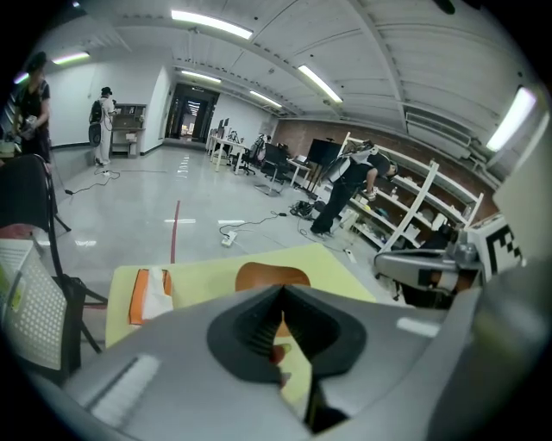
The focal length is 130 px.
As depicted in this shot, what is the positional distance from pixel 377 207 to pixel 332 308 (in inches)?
128.51

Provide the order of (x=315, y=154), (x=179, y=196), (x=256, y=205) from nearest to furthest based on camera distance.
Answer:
(x=179, y=196) < (x=256, y=205) < (x=315, y=154)

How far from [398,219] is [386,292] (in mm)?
1734

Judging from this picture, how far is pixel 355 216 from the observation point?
2.45m

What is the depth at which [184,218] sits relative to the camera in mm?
1140

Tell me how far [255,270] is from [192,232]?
961 millimetres

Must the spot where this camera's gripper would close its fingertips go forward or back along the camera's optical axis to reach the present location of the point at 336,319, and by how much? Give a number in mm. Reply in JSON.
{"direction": "back", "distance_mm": 52}

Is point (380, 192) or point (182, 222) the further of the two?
point (380, 192)

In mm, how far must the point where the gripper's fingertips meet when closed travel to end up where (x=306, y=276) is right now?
339

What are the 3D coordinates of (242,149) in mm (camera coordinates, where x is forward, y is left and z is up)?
(2772, 883, 1658)

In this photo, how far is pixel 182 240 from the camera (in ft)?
3.02

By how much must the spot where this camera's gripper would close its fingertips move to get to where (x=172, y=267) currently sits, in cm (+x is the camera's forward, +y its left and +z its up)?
(23.0, 36.5, -10.4)

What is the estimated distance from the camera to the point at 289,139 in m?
4.90

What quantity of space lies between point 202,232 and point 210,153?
450.8cm

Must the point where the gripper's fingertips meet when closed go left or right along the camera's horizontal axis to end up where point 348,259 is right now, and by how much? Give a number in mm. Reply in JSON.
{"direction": "right", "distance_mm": 904}

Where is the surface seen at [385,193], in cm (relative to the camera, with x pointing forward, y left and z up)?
(229.8, -225.2, 56.5)

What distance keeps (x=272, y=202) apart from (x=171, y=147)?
4.71 m

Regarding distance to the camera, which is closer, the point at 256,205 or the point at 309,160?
the point at 256,205

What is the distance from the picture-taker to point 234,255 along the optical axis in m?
1.02

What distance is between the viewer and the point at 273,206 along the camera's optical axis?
219.2 centimetres

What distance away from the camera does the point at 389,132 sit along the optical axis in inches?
87.11

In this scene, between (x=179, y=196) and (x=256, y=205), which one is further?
(x=256, y=205)

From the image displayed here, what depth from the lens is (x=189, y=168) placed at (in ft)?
7.72

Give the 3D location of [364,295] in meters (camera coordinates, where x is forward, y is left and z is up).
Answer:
(0.539, -0.429, -0.391)

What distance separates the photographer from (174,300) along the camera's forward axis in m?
0.27

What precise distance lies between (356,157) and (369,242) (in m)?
2.00

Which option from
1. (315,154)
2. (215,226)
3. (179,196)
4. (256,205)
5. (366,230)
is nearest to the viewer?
(215,226)
